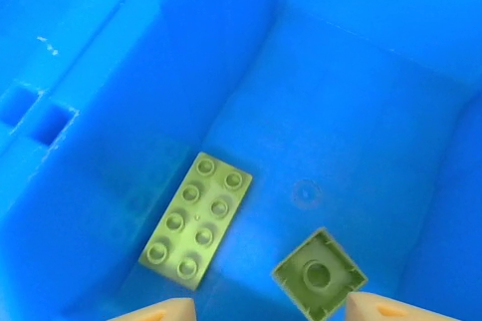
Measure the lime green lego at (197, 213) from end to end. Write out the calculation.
Actual span ≈ 6.3 cm
Edge pixels: (166, 276), (224, 163)
Apparent span = sqrt((224 - 166)^2 + (276 - 163)^2) = 127 px
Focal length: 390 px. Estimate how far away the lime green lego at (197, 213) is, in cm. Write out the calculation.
Distance from the camera = focal length * actual span / apparent span = 390 * 6.3 / 127 = 19.3 cm
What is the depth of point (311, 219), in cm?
20.8
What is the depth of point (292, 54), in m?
0.240
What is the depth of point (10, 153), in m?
0.098
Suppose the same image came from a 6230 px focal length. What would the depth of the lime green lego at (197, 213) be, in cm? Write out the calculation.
Distance from the camera = focal length * actual span / apparent span = 6230 * 6.3 / 127 = 309.0 cm
